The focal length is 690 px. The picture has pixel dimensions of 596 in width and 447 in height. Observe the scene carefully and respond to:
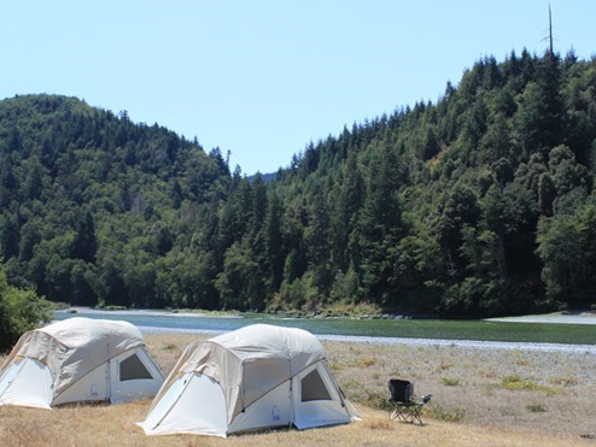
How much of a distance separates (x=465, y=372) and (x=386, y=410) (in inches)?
495

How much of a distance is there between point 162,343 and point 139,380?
26.3 m

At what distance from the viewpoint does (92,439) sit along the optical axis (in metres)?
15.5

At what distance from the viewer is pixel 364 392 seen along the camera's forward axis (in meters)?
24.0

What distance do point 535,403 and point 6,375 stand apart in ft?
54.7

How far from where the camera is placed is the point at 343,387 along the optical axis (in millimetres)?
25435

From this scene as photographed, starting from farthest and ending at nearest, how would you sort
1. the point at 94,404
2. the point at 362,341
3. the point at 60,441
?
1. the point at 362,341
2. the point at 94,404
3. the point at 60,441

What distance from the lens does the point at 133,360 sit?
2189 centimetres

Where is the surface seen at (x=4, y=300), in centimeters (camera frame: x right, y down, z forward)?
(-1444, 380, 3407)

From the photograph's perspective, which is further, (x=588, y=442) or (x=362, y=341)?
(x=362, y=341)

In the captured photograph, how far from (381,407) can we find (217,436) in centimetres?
650

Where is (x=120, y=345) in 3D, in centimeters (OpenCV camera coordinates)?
(-552, 378, 2144)

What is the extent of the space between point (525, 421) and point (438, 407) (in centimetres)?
262

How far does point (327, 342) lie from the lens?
51.4 m

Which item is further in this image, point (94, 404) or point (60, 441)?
point (94, 404)

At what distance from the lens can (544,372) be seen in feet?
105

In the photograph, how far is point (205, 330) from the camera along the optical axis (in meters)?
75.3

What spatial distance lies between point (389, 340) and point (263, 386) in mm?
40653

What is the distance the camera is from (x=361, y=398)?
22908mm

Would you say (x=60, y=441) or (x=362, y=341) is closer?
(x=60, y=441)

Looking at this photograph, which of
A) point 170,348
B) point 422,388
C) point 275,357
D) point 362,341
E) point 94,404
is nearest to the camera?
point 275,357

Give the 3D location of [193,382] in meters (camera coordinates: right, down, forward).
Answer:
(-2.62, 4.01, 17.36)

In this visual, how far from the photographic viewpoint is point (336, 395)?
18.3m
